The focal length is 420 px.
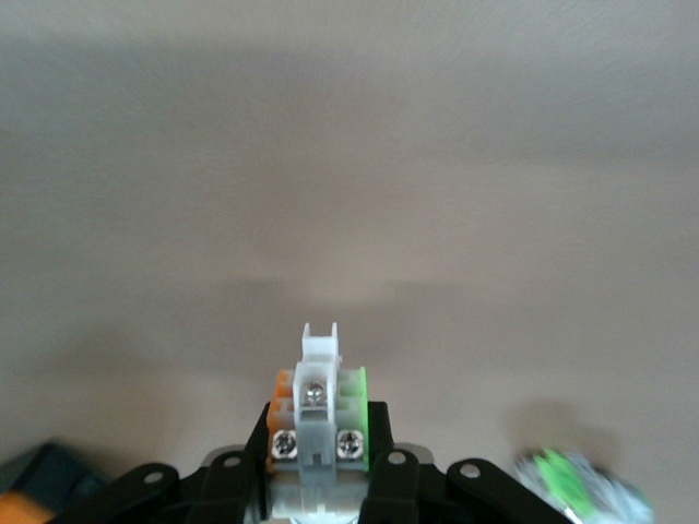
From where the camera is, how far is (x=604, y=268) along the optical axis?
0.183m

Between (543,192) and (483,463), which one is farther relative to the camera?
(543,192)

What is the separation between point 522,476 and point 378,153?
20.1 centimetres

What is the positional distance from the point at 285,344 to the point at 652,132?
173 mm

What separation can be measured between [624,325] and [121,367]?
242 millimetres

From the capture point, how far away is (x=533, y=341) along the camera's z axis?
0.202 meters

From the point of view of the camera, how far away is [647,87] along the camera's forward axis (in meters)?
0.148

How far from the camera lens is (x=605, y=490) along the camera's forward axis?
0.226 meters

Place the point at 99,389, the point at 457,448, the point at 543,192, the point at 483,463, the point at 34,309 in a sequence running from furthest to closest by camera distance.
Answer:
the point at 457,448 > the point at 99,389 > the point at 34,309 > the point at 543,192 > the point at 483,463

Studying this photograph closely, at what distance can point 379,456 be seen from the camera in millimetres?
117

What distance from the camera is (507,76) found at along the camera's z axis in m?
0.146

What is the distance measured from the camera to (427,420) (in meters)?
0.226

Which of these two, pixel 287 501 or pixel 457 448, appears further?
pixel 457 448

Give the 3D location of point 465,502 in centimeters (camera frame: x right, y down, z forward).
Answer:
(2.7, 5.7, 10.2)

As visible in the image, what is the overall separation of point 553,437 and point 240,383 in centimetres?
17.3

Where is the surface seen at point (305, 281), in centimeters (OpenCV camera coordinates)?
(-2.1, 0.6, 18.3)

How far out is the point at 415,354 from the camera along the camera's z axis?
20.4 cm

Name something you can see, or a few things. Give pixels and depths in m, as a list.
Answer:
- terminal block (317,409): 0.120 m
